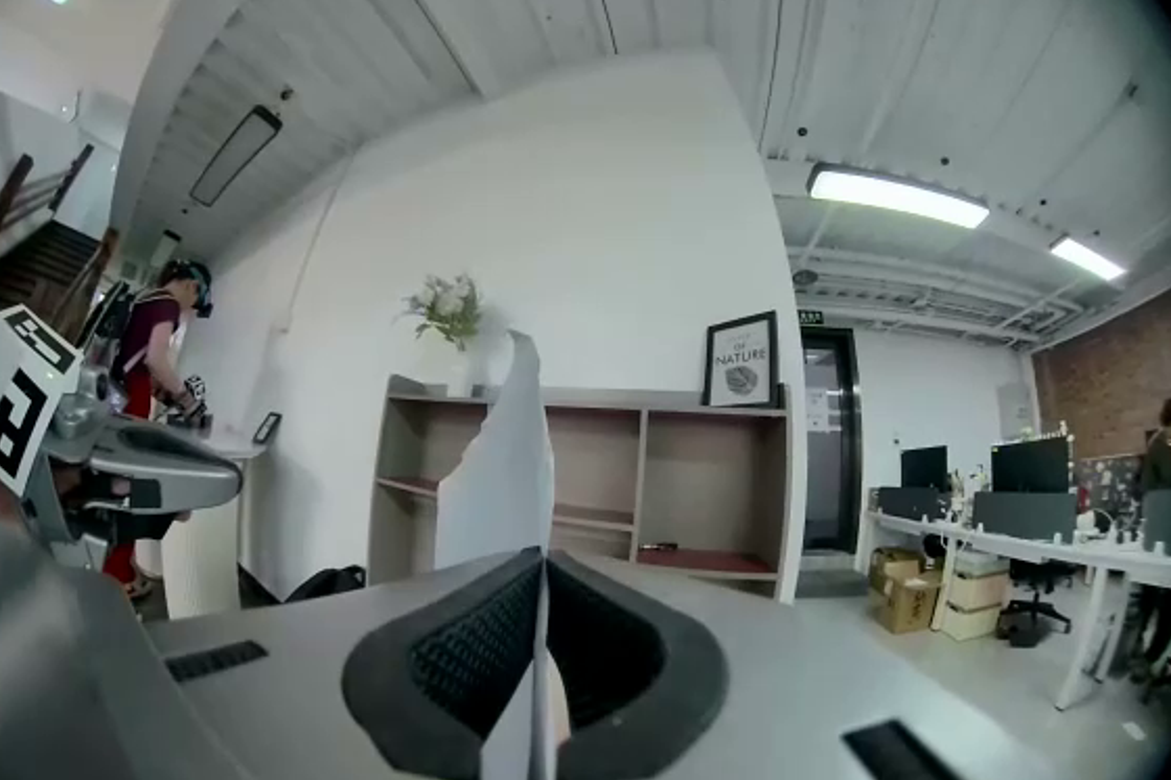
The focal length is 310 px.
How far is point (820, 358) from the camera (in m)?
2.887
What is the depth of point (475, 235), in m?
1.008
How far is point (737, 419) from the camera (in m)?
0.569
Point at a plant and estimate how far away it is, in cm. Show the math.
Location: (446, 306)
Edges: (406, 312), (479, 312)
Size in pixels = 479 - 406 = 73 px
True size ≈ 18.8 cm
Depth = focal length × true size / size in pixels = 310 × 18.8 / 73 = 79.8 cm
